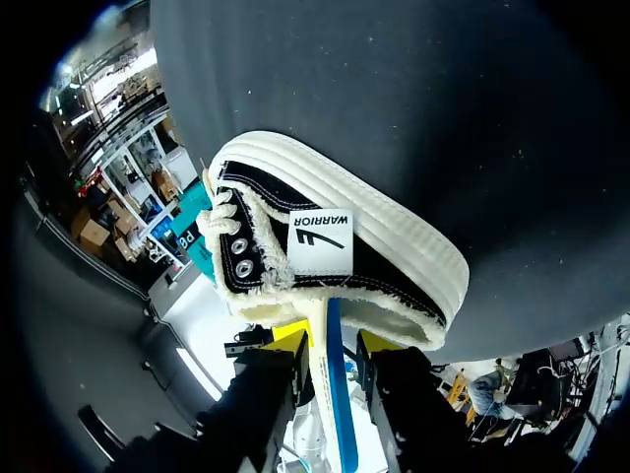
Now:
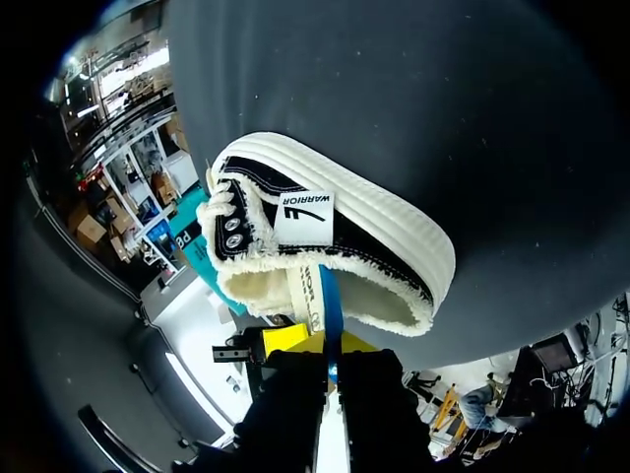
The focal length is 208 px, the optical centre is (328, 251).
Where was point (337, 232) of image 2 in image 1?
[356, 259]
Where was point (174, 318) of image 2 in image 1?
[184, 313]
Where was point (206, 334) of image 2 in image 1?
[216, 327]
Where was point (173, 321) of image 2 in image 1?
[183, 316]
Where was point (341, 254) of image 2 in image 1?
[364, 288]
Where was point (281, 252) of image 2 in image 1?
[298, 286]
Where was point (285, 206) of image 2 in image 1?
[298, 228]
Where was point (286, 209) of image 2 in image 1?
[299, 232]
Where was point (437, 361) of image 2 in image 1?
[448, 358]
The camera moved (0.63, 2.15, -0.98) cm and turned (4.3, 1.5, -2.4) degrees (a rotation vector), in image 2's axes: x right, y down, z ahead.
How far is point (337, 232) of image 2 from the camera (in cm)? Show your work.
Same point in image 1: (356, 259)
Lens distortion: small
With the camera's turn undone = (356, 259) rotated by (-4.3, -1.5, 2.4) degrees = (350, 276)
Disparity in y = 276 - 232 = 44 px
Pixels from centre = 276 - 251 = 25 px
Depth = (focal length × move down - pixels from centre × move ahead) / disparity = (208 × 2.15 - 25 × (-0.98)) / 44 = (447.2 - (-24.5)) / 44 = 471.7 / 44 = 10.7 cm
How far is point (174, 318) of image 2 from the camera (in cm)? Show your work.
Same point in image 1: (184, 313)
Lens distortion: too large to triangulate
Depth ≈ 263.9 cm
